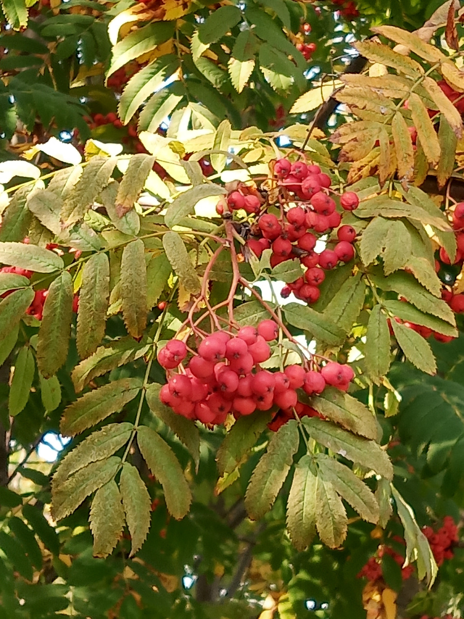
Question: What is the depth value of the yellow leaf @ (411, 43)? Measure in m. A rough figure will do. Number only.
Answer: 0.56

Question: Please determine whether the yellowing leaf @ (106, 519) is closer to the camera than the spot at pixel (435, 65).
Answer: yes

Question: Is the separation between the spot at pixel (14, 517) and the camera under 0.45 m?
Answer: no

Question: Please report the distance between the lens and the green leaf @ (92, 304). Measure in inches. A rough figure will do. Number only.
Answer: 19

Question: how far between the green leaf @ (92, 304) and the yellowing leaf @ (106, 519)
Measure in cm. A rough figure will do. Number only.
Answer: 10

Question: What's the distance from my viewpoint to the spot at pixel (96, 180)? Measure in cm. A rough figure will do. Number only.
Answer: 50

